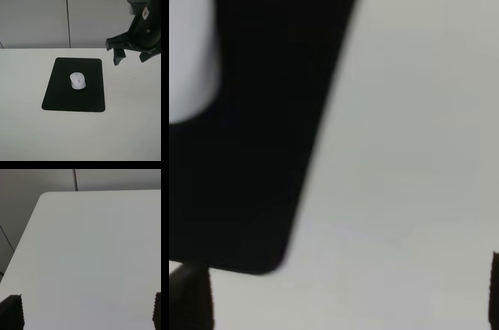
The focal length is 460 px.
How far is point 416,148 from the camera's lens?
0.33m

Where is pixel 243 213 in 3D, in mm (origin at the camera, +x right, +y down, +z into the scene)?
(-63, 34, 321)

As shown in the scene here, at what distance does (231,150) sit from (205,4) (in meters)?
0.10

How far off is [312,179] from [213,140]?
74mm

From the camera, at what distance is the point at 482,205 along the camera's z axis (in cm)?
33.0

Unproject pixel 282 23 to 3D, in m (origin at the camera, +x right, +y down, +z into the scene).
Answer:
(-0.036, -0.099, 0.321)

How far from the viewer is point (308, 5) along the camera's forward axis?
0.32 m

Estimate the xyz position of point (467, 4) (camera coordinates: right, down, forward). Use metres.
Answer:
(0.095, -0.115, 0.329)

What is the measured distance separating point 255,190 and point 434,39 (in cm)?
16.7

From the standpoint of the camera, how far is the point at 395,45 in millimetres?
327

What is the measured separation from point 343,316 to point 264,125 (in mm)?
147

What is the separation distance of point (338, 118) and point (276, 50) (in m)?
0.06

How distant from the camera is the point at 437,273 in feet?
1.08

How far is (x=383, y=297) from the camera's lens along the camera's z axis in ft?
1.07

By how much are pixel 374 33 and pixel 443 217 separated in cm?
14.0

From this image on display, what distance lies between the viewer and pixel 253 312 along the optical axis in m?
0.33

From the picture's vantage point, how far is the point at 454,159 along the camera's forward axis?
1.080 feet

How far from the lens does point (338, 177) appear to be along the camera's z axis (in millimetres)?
325
